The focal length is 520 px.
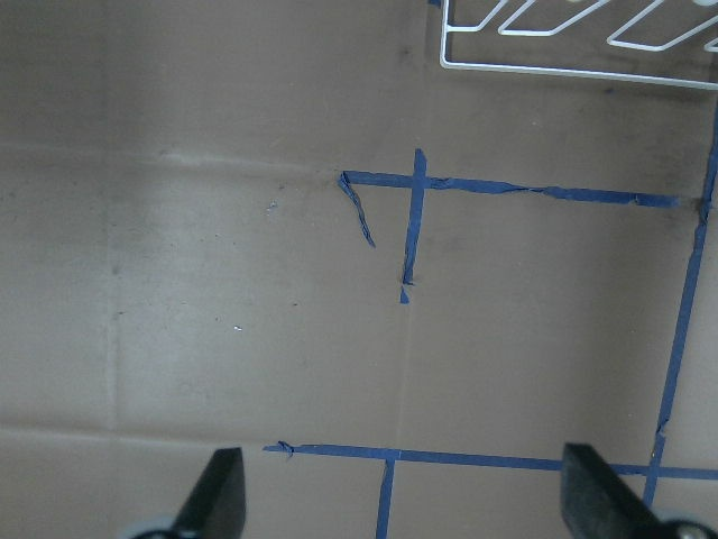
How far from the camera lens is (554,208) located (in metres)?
0.431

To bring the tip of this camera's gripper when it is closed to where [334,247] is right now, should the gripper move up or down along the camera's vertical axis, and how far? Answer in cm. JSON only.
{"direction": "up", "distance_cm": 7.6}

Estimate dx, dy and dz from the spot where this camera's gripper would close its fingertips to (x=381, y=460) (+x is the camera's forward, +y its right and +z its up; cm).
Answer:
(31.0, 0.7, -11.5)

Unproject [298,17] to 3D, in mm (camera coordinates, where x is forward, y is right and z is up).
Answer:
(403, -48, 195)

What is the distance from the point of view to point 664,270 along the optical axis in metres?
0.441

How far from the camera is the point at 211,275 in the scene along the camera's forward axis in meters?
0.438

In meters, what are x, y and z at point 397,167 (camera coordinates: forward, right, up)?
(0.424, 0.029, 0.083)

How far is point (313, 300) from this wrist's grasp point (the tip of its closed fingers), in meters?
0.289

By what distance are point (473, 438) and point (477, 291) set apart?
0.135m

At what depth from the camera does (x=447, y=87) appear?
41.3 centimetres

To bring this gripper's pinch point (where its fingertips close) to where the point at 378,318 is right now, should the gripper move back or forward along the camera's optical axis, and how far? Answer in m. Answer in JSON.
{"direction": "forward", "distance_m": 0.286}

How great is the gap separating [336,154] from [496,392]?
247 millimetres

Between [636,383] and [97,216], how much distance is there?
48.3cm

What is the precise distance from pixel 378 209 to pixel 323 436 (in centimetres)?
20.7

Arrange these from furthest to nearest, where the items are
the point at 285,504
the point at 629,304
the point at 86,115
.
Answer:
the point at 285,504
the point at 629,304
the point at 86,115

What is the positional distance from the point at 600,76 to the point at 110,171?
39.8cm

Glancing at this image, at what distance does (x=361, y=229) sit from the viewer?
0.433 metres

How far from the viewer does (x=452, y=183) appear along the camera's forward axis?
1.400ft

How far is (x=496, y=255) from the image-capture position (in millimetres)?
437

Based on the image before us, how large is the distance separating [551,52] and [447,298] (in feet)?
0.695

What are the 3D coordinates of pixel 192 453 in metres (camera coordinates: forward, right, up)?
(0.467, -0.151, -0.164)

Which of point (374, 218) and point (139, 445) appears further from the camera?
point (139, 445)

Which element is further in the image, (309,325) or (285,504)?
(285,504)

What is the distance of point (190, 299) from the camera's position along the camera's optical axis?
0.442 meters

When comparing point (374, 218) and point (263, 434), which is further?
point (263, 434)

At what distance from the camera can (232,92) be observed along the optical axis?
1.353 ft

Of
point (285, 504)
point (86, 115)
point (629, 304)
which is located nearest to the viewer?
point (86, 115)
